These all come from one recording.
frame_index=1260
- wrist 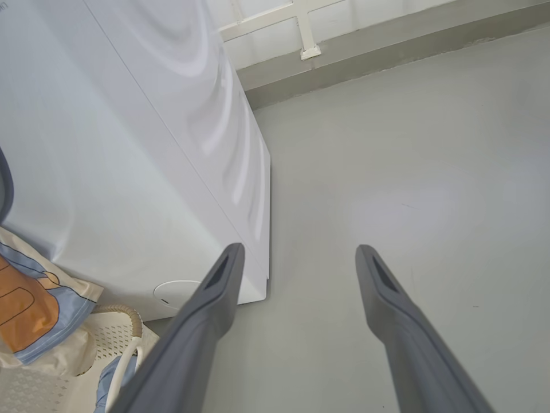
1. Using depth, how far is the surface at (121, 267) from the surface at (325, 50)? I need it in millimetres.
848 millimetres
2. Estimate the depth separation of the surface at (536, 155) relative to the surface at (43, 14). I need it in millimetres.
277 millimetres
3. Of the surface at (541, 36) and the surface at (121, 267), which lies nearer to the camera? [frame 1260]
The surface at (121, 267)
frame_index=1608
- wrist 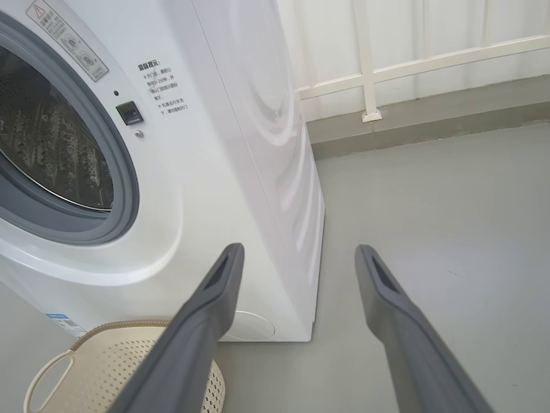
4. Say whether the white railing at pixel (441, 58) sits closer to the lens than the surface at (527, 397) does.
No
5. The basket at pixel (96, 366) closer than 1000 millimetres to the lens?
Yes
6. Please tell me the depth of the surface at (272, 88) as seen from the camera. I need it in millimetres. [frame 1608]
424 millimetres
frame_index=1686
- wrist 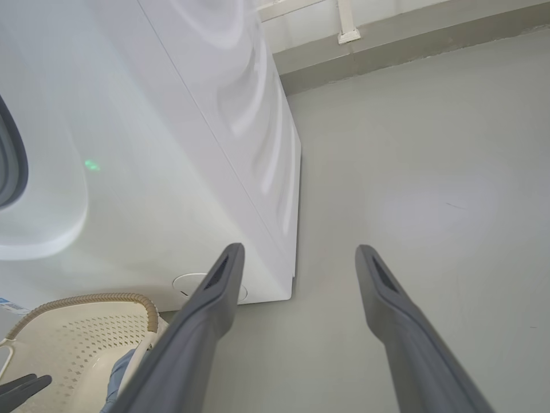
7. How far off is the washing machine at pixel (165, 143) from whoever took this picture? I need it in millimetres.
206 millimetres
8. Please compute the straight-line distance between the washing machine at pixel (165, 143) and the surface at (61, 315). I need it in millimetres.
384 millimetres
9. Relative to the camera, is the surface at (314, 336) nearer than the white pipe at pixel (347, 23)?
Yes
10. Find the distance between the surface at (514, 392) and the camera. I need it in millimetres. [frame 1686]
252 millimetres
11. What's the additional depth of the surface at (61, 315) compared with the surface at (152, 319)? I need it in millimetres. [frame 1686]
76 millimetres
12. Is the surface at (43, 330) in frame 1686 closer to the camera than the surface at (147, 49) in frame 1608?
No
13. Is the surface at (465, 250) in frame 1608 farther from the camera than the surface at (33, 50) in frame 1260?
Yes
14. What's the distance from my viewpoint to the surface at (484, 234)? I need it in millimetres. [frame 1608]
538 millimetres
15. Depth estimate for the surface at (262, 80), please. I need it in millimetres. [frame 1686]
436 millimetres
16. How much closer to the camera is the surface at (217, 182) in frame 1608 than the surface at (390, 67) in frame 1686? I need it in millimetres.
466 millimetres
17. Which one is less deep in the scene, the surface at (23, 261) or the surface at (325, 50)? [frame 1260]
The surface at (23, 261)
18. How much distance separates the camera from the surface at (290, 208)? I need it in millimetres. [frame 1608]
441 millimetres
